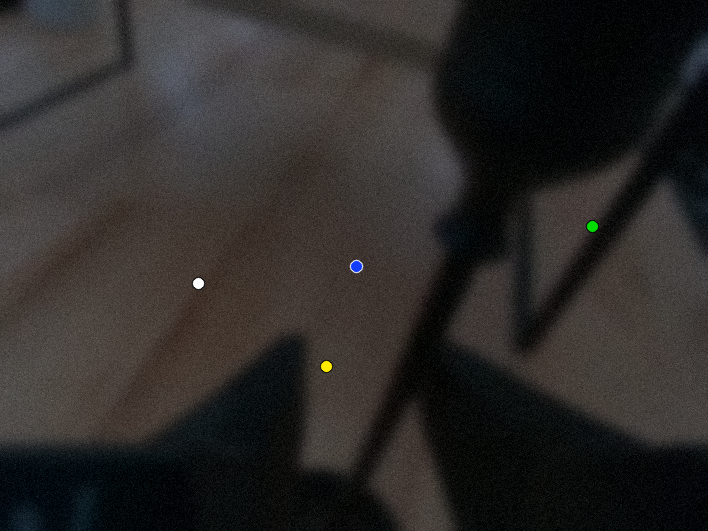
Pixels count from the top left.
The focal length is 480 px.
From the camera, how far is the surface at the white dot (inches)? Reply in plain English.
I'd say 10.6in.

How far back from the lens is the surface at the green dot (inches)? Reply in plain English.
It's about 16.0in away.

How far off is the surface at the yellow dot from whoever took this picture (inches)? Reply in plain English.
Roughly 9.7in.

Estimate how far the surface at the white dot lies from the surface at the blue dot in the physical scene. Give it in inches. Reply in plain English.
I get 3.9in.

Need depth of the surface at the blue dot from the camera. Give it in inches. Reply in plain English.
Roughly 12.2in.

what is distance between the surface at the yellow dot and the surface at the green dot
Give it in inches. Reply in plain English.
approx 10.8in

